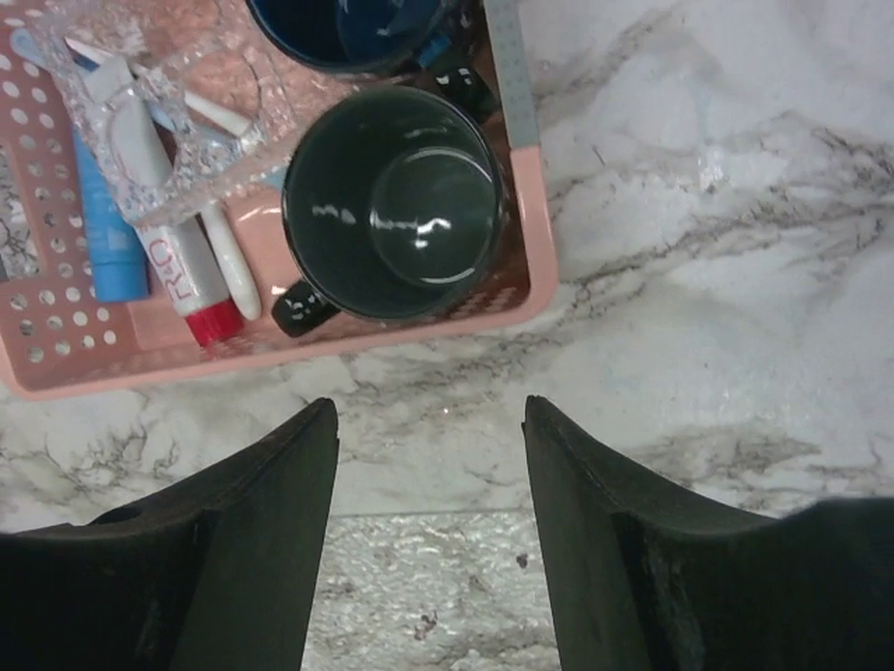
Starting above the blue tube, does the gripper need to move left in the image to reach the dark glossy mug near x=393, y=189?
no
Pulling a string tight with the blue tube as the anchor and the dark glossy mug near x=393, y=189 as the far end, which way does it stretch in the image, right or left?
right
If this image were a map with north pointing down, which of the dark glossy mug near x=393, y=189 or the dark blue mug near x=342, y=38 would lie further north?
the dark glossy mug
